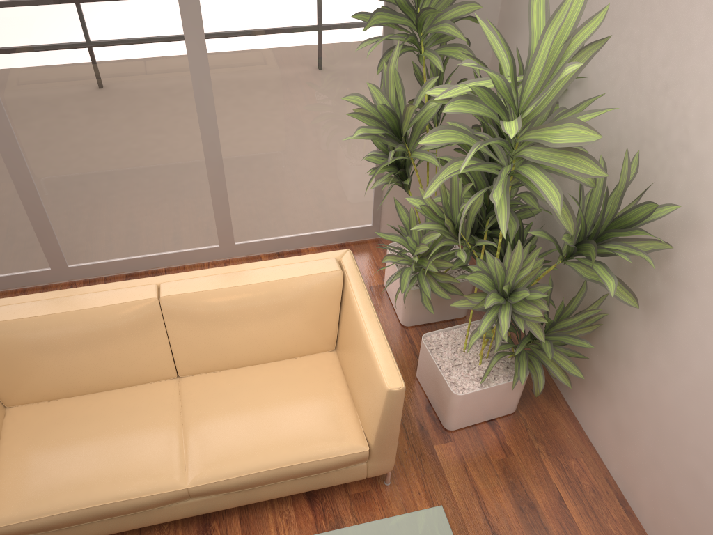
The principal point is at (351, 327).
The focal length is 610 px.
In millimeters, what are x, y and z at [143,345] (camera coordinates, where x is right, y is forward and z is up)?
(-913, 2684, -81)

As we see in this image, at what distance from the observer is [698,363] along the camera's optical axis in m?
2.32

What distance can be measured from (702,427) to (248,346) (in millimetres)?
1894

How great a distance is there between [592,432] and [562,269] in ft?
2.74

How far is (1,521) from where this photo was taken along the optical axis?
234cm

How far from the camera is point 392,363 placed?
2.42 m

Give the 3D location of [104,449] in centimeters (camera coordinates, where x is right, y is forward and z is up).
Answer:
(-103, 255, -51)

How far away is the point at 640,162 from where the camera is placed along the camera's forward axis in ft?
8.02

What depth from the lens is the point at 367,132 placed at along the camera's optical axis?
8.75ft

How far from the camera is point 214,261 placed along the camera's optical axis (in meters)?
4.03

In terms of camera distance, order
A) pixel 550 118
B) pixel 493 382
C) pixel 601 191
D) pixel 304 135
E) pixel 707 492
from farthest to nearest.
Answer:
1. pixel 304 135
2. pixel 493 382
3. pixel 707 492
4. pixel 601 191
5. pixel 550 118

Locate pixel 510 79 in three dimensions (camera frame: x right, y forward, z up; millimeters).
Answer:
(497, 1923, 776)

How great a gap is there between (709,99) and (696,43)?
0.66 feet

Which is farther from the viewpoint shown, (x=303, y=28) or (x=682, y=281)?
(x=303, y=28)

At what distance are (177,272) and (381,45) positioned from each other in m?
1.85

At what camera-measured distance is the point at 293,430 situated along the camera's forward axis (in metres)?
2.63

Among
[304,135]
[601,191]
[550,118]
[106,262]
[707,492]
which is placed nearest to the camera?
[550,118]

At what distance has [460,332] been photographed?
3247 mm

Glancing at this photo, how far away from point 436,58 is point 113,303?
1.72m

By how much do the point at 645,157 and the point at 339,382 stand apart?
159 cm

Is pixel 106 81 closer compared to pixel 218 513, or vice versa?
pixel 218 513

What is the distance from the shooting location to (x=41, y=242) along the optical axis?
361cm
